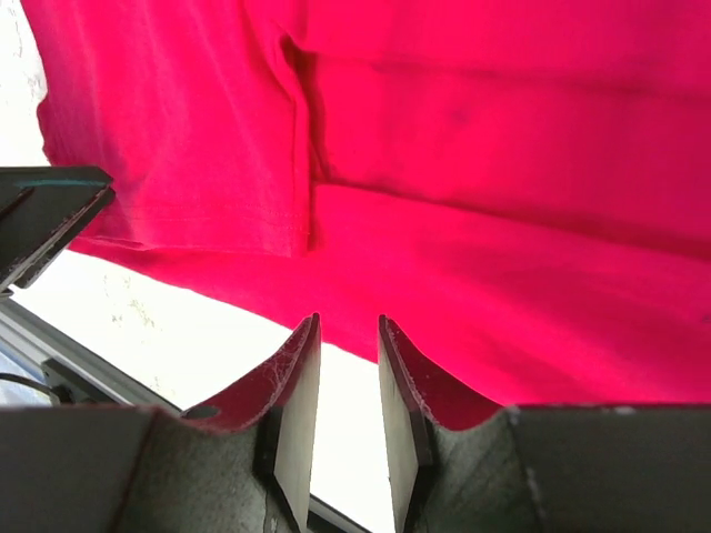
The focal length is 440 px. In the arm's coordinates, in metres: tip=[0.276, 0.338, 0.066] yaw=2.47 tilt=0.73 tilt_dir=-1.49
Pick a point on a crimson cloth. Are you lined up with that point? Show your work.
Crimson cloth: at (474, 171)
Spot straight below the gripper: (405, 283)
Error right in the picture ≈ 0.026 m
Error up in the picture ≈ 0.049 m
Picture right, in the arm's axes = (cos(yaw), sin(yaw)) = (cos(2.47), sin(2.47)) = (-0.783, 0.622)
Picture up, in the arm's axes = (-sin(yaw), cos(yaw)) = (-0.622, -0.783)
Move = error right × picture right + error up × picture up = 0.026 × (-0.783, 0.622) + 0.049 × (-0.622, -0.783) = (-0.051, -0.022) m
Target = tip + move = (0.276, 0.338) + (-0.051, -0.022) = (0.225, 0.316) m
Length of the move = √((-0.051)² + (-0.022)²) = 0.056 m
Lined up (within 0.02 m)? 0.056 ≥ 0.02, so no
